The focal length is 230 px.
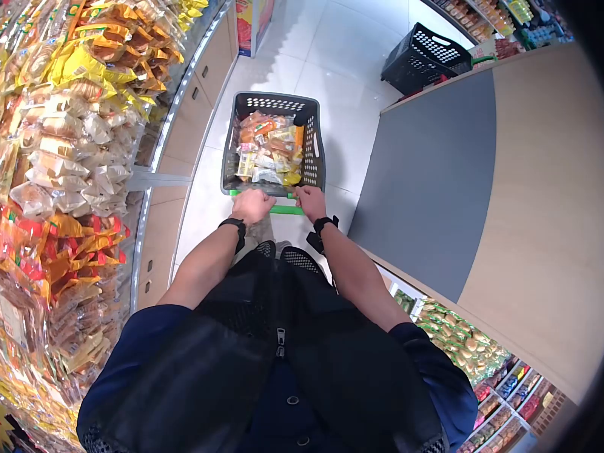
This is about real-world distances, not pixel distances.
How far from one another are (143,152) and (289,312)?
657mm

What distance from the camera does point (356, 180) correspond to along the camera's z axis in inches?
58.67

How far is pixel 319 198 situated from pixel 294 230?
898 millimetres

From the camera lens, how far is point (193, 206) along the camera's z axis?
1.301 meters

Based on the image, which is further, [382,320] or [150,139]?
[150,139]

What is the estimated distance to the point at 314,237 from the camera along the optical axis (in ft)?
1.987

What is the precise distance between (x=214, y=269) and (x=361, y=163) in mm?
1346

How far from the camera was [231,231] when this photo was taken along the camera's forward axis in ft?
1.521

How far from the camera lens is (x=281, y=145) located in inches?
40.85

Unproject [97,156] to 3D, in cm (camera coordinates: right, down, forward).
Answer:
(-43.5, -15.5, 34.0)

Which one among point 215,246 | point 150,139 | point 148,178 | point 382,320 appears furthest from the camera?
point 148,178

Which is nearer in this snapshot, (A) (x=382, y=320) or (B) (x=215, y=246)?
(A) (x=382, y=320)

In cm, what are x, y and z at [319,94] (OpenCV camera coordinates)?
(14.0, -86.6, 136.0)

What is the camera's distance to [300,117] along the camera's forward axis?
1071 millimetres

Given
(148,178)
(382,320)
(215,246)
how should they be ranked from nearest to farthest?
(382,320), (215,246), (148,178)

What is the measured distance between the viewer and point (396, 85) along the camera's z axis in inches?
55.39

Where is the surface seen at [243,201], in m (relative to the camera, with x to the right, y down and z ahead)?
(-0.147, -0.064, 0.572)

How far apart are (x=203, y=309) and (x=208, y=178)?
3.775ft

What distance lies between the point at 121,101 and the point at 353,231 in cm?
142.1

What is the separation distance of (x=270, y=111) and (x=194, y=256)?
930 millimetres

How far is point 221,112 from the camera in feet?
4.010

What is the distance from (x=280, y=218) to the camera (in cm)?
146.3
